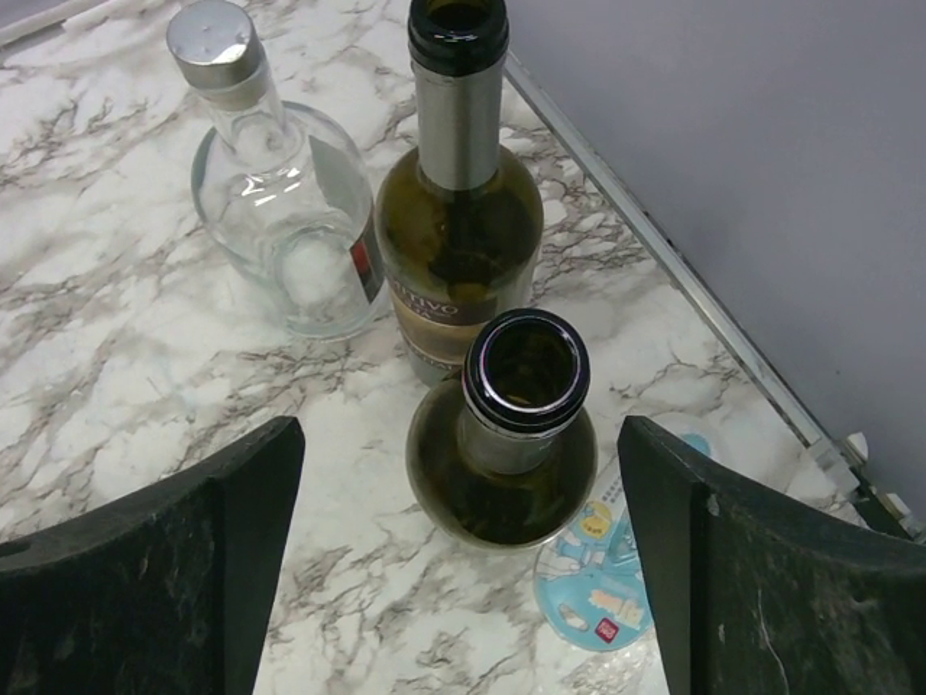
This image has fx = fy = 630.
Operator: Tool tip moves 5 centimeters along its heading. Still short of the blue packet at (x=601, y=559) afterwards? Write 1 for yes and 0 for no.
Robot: 1
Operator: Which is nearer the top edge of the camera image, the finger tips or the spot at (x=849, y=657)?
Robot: the finger tips
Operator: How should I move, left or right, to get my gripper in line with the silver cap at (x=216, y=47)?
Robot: left
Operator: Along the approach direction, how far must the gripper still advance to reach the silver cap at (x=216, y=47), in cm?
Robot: 15.8 centimeters
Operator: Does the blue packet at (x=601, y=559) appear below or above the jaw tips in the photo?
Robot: below
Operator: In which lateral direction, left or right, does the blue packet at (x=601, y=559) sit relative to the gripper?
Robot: right
